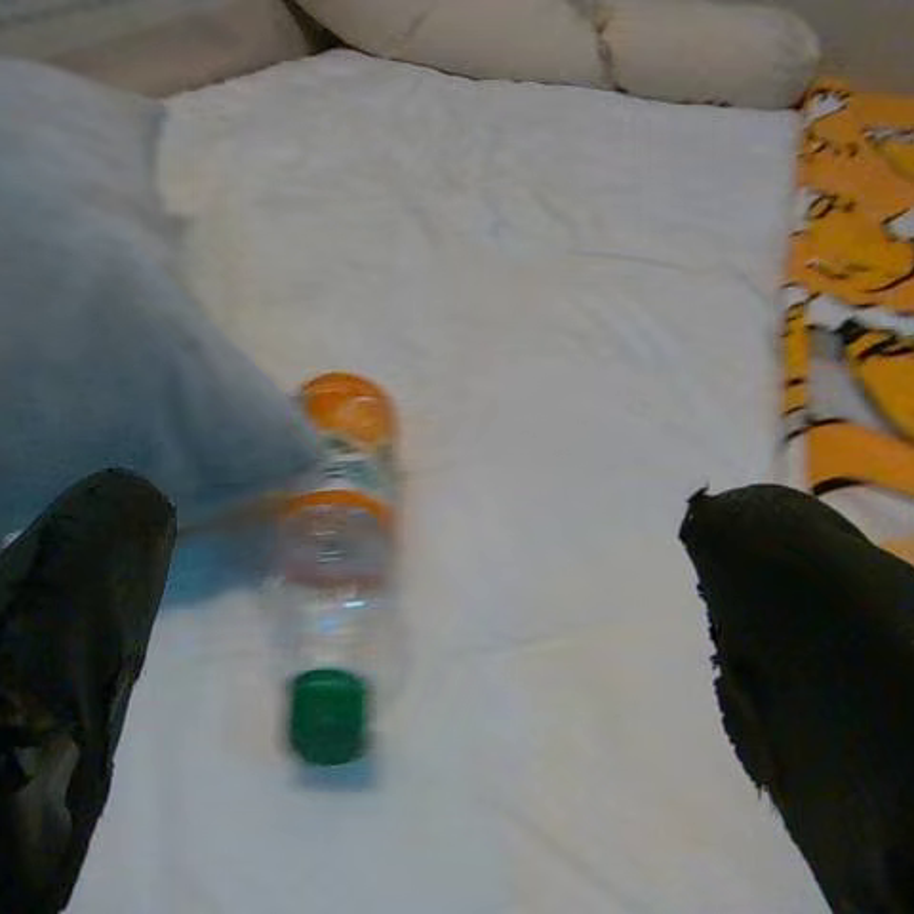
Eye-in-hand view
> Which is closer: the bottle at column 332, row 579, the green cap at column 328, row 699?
The green cap.
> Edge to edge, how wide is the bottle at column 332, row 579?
Roughly 5 centimeters.
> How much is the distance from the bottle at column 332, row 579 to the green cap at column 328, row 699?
Roughly 6 centimeters.
